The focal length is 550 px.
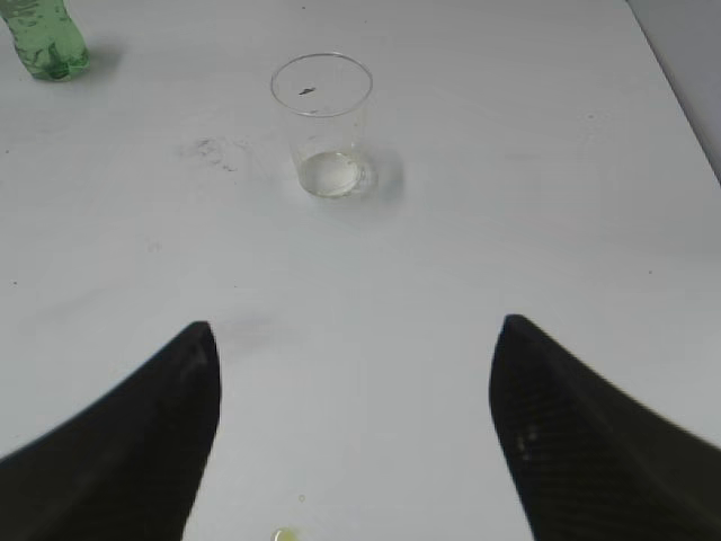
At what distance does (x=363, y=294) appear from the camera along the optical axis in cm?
39.3

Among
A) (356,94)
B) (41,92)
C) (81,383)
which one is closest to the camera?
(81,383)

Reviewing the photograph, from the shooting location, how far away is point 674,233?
42.5 cm

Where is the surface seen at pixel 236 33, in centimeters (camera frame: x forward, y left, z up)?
(59.5, 13.6, 23.2)

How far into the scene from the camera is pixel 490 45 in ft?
1.893

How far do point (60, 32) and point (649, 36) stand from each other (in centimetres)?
58.8

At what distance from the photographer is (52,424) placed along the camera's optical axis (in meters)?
0.338

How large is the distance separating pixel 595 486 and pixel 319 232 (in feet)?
1.176

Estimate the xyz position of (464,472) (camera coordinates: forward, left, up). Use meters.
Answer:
(0.320, -0.059, -0.128)

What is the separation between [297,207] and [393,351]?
0.146m

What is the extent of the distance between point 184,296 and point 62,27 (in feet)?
1.030

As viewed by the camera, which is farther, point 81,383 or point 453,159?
point 453,159

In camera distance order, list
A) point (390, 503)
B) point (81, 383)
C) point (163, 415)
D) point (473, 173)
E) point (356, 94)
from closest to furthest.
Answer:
point (163, 415), point (390, 503), point (81, 383), point (356, 94), point (473, 173)

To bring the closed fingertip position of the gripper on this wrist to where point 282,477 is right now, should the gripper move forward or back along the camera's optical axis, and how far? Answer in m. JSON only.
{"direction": "forward", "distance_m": 0.198}

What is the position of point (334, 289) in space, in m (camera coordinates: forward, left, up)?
(0.396, 0.021, -0.028)

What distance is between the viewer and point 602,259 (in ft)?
1.346

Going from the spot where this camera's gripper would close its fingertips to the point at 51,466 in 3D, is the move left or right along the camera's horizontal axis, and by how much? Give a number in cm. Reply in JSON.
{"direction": "left", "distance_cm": 3.7}

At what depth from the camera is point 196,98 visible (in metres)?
0.529

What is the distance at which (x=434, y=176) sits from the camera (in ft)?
1.521

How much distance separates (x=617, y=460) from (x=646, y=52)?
60.0 cm

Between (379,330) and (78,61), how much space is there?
414mm

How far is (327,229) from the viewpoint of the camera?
1.410 feet

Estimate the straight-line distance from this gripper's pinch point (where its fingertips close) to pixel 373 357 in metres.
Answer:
0.246

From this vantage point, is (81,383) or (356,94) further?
(356,94)

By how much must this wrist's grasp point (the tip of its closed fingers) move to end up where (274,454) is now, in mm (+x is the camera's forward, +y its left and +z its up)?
(206, 51, -95)

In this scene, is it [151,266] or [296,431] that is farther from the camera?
[151,266]

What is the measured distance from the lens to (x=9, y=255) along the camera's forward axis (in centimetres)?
41.5
